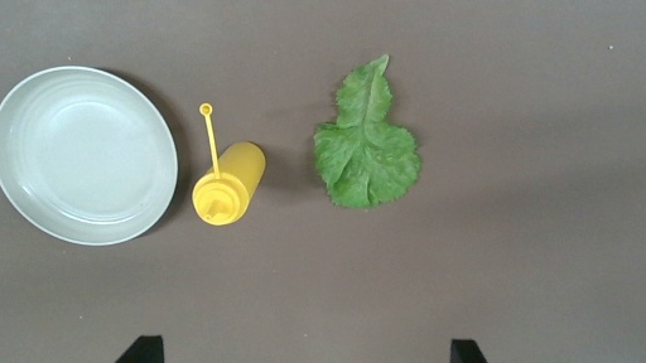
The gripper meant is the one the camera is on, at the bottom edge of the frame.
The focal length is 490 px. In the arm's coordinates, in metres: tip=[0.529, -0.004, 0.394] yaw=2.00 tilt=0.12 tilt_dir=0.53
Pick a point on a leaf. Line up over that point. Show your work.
Leaf: at (367, 159)
Going straight down, the gripper lands at: (325, 148)
Error right in the picture: about 0.046 m
Error up in the picture: about -0.015 m
Picture right, in the arm's axes = (cos(yaw), sin(yaw)) = (cos(2.00), sin(2.00)) = (-0.416, 0.909)
Picture up, in the arm's axes = (-sin(yaw), cos(yaw)) = (-0.909, -0.416)
Move = error right * picture right + error up * picture up = 0.046 * (-0.416, 0.909) + (-0.015) * (-0.909, -0.416) = (-0.006, 0.048) m
Goal = tip + move = (0.529, -0.004) + (-0.006, 0.048) = (0.523, 0.044) m
Distance to move = sqrt((-0.006)^2 + 0.048^2) = 0.048 m
Lined up before moving (within 0.02 m)? 0.048 >= 0.02, so no
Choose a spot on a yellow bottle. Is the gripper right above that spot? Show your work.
Yellow bottle: at (223, 190)
Going straight down, the gripper lands at: (325, 148)
Error right in the picture: about -0.083 m
Error up in the picture: about -0.011 m
Picture right, in the arm's axes = (cos(yaw), sin(yaw)) = (cos(2.00), sin(2.00)) = (-0.416, 0.909)
Picture up, in the arm's axes = (-sin(yaw), cos(yaw)) = (-0.909, -0.416)
Move = error right * picture right + error up * picture up = -0.083 * (-0.416, 0.909) + (-0.011) * (-0.909, -0.416) = (0.045, -0.071) m
Goal = tip + move = (0.529, -0.004) + (0.045, -0.071) = (0.574, -0.075) m
Distance to move = sqrt(0.045^2 + (-0.071)^2) = 0.084 m
Lined up (within 0.02 m)? 0.084 >= 0.02, so no
